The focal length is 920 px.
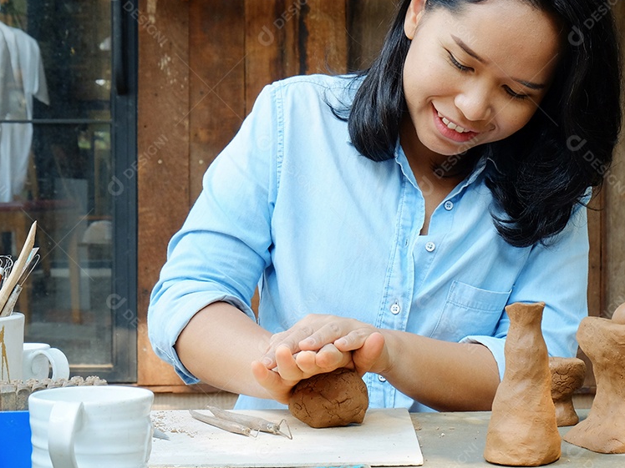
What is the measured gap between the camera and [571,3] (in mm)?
1330

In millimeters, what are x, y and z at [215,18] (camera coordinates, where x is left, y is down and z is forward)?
(305, -678, 2910)

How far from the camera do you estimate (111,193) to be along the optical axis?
2981mm

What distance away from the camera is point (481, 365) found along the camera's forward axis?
1.44 metres

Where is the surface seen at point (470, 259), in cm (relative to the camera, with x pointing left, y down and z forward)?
(-27, 4, 158)

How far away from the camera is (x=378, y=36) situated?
2.90m

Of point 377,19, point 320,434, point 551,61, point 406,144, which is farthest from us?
point 377,19

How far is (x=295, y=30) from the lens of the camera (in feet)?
9.52

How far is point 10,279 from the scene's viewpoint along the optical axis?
1.24 metres

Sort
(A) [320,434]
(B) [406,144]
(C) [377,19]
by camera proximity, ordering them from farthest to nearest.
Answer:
(C) [377,19] > (B) [406,144] > (A) [320,434]

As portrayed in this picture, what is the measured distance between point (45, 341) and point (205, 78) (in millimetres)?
988

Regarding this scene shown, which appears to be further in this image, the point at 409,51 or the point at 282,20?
the point at 282,20

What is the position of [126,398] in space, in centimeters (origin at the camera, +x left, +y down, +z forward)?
(18, 16, 89)

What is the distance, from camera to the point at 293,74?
9.49ft

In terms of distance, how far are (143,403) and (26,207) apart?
7.33 feet

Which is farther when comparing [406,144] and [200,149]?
[200,149]

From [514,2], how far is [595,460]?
667mm

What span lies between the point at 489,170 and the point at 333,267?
33cm

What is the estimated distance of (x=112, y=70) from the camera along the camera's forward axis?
292 cm

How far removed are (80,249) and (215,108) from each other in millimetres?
633

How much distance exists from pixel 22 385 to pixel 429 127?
744 mm

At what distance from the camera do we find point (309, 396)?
1190mm

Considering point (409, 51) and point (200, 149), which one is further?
point (200, 149)
